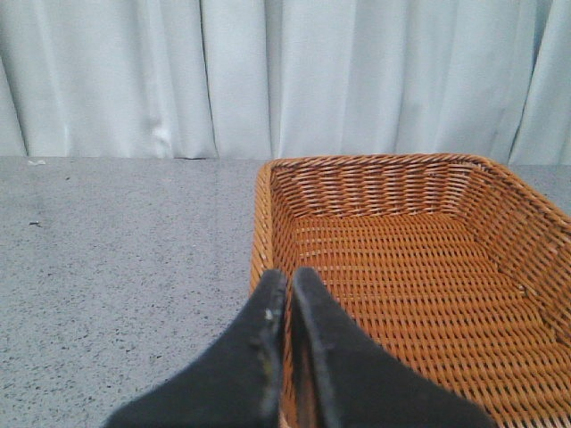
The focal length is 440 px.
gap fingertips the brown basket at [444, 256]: 31.5 cm.
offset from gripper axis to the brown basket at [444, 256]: 14.6 cm right, then 11.7 cm down.
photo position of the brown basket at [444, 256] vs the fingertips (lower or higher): Higher.
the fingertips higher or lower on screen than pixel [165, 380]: Higher.
